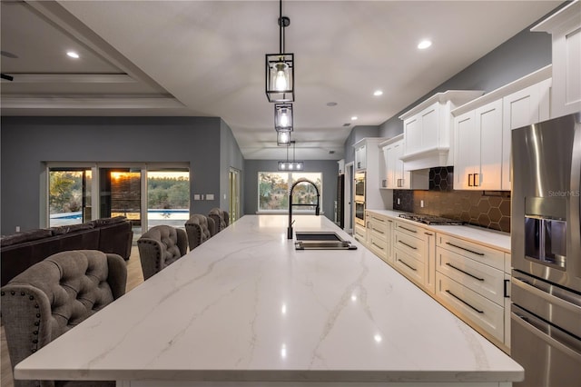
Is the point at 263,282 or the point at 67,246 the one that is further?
the point at 67,246

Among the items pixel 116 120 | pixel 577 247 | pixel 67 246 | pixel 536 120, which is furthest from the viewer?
pixel 116 120

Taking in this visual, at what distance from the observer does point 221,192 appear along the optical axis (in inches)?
227

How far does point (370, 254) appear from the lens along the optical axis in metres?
1.68

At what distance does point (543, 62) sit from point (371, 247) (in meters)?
3.59

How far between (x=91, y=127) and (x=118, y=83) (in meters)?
1.95

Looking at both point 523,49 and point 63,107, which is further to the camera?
point 63,107

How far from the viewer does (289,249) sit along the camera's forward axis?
179 cm

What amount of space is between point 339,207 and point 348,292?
293 inches

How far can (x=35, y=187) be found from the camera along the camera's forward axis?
5.74 metres

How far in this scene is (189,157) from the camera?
5.66 meters

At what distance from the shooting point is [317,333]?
75 centimetres

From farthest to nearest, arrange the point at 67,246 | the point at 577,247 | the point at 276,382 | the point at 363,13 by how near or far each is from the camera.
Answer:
the point at 67,246 > the point at 363,13 > the point at 577,247 > the point at 276,382

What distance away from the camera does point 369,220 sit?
5.31 m

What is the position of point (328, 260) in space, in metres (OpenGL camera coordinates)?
(0.21, -0.38, -1.53)

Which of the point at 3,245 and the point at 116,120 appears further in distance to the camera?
the point at 116,120

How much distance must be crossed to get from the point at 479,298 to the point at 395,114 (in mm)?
3986

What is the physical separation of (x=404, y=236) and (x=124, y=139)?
223 inches

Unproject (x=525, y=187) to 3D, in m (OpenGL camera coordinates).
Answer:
(1.47, 0.04, -1.69)

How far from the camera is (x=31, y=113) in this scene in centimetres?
547

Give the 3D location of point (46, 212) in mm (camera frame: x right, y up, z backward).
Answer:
(-5254, -401, -5828)

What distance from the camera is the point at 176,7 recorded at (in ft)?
7.83

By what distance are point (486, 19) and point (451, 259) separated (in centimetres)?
223
